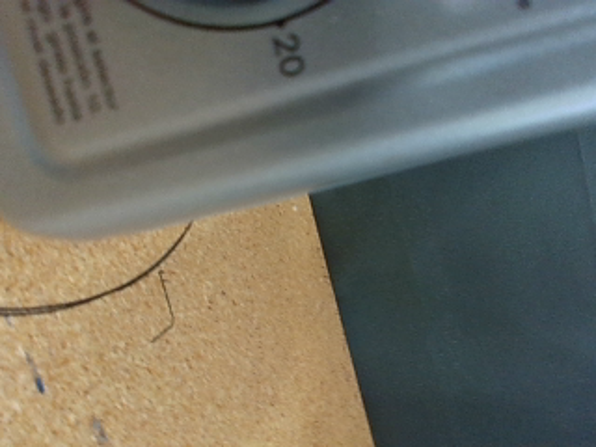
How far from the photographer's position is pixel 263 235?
34.4 cm

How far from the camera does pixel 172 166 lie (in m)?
0.065

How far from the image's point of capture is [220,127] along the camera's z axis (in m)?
0.062

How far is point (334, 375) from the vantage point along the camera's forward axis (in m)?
0.419

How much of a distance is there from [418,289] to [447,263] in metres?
0.032

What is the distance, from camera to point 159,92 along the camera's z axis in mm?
63

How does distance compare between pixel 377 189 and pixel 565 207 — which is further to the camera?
pixel 377 189

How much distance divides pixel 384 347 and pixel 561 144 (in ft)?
0.665

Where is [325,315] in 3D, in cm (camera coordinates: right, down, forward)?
(1.3, 7.1, 42.5)

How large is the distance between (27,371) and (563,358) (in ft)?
1.231

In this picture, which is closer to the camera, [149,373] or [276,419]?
[149,373]

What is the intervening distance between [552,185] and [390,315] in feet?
0.508

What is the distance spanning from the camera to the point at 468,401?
1.481ft

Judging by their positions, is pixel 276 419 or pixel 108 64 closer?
pixel 108 64

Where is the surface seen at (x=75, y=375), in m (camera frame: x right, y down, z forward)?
(-0.072, 0.048, 0.179)

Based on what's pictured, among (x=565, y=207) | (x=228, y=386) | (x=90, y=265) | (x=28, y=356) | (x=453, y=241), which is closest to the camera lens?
(x=28, y=356)

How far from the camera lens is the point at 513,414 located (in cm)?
44.3

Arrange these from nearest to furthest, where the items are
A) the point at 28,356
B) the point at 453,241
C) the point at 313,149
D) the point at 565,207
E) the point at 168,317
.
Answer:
the point at 313,149 < the point at 28,356 < the point at 168,317 < the point at 565,207 < the point at 453,241

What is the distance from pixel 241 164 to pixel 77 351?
14.4 cm

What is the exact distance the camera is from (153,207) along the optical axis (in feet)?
0.220

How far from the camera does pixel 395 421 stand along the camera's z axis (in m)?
0.474

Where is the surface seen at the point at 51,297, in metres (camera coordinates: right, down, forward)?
(-0.078, 0.023, 0.176)

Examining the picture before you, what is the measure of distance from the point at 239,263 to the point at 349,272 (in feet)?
0.551
